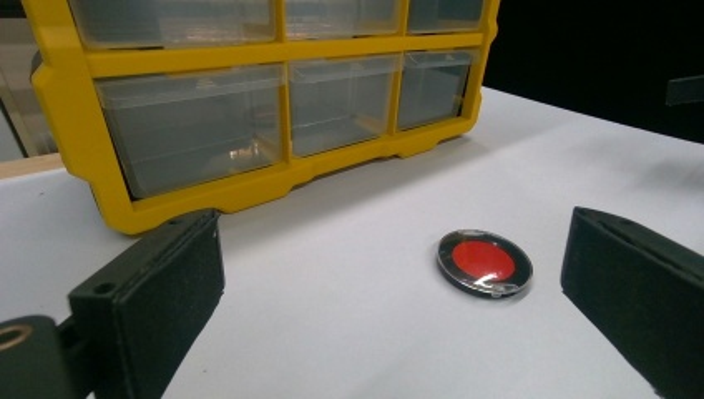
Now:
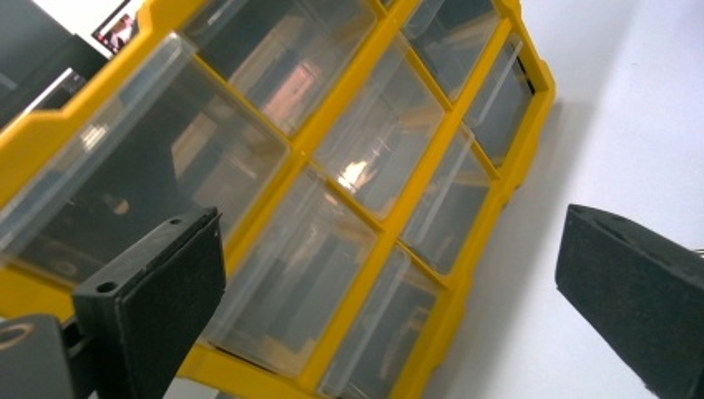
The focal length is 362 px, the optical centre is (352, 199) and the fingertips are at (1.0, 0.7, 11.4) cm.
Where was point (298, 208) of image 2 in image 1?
out of view
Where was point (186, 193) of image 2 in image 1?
out of view
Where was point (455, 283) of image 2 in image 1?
[297, 164]
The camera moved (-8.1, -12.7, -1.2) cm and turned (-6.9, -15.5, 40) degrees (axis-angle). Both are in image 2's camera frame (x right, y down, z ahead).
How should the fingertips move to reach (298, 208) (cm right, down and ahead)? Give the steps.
In image 1: out of view, so can't triangulate
Estimated depth ≈ 21.9 cm
Right of the camera = (x - centre x) × depth / focal length = (298 - 352) × 21.9 / 362 = -3.3 cm
Down from the camera = (y - centre y) × depth / focal length = (208 - 199) × 21.9 / 362 = 0.5 cm
Offset = (right, down, depth) - fingertips = (-3.3, 0.5, 21.9) - (1.0, 0.7, 11.4) = (-4.3, -0.2, 10.5) cm
If I closed now, would that point be between the fingertips? no
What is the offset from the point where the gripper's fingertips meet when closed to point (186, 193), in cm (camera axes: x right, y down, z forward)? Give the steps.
In image 1: out of view, so can't triangulate
Estimated depth ≈ 18.8 cm
Right of the camera = (x - centre x) × depth / focal length = (186 - 352) × 18.8 / 362 = -8.6 cm
Down from the camera = (y - centre y) × depth / focal length = (193 - 199) × 18.8 / 362 = -0.3 cm
Offset = (right, down, depth) - fingertips = (-8.6, -0.3, 18.8) - (1.0, 0.7, 11.4) = (-9.6, -1.0, 7.4) cm
If I closed now, would that point be between the fingertips? no
